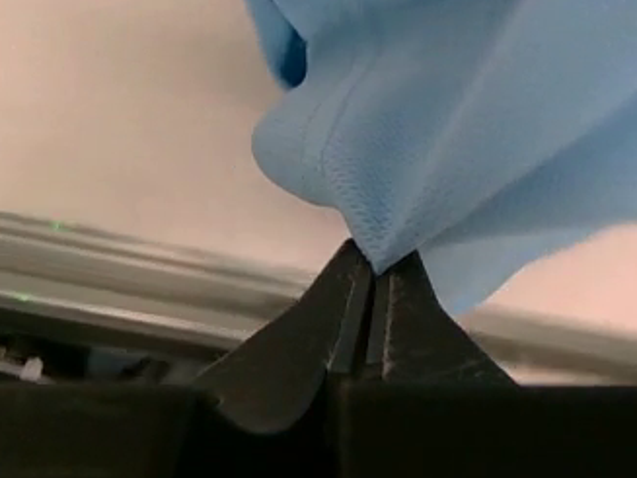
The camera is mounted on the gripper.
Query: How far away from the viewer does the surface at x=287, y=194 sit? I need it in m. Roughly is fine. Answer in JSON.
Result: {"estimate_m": 0.26}
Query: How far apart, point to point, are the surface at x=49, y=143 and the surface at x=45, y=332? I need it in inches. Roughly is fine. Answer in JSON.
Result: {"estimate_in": 4}
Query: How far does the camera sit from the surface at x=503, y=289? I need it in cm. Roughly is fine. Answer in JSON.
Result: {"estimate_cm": 29}
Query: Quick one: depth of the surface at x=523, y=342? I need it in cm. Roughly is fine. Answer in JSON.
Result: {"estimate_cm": 31}
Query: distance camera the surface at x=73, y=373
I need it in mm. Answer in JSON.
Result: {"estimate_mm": 328}
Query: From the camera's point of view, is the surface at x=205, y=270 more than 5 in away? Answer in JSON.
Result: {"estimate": true}
